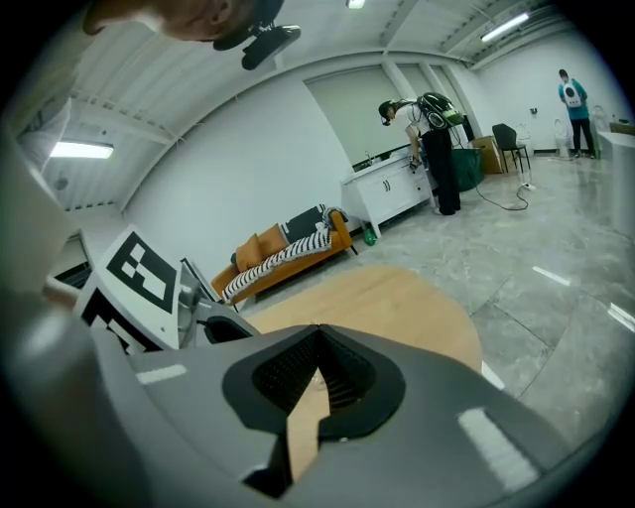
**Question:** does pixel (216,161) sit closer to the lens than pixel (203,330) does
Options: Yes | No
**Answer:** No

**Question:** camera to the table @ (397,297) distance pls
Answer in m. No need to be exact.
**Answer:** 0.3 metres

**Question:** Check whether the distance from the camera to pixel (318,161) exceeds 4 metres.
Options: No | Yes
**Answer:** No

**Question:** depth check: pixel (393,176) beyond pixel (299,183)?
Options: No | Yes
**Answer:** No

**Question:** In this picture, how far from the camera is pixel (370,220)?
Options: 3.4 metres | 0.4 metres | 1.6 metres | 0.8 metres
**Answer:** 1.6 metres

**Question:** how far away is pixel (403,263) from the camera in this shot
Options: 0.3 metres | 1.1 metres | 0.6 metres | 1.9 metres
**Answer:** 1.1 metres

